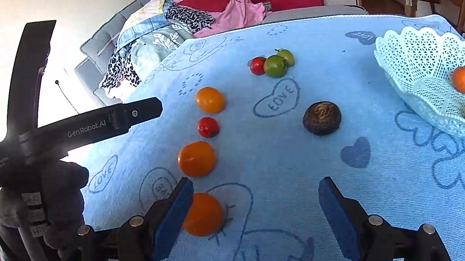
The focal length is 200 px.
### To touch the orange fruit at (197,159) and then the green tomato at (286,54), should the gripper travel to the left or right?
right

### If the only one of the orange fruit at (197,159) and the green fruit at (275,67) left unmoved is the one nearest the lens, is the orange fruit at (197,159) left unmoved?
yes

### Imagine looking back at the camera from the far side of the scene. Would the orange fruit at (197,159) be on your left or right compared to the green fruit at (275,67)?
right

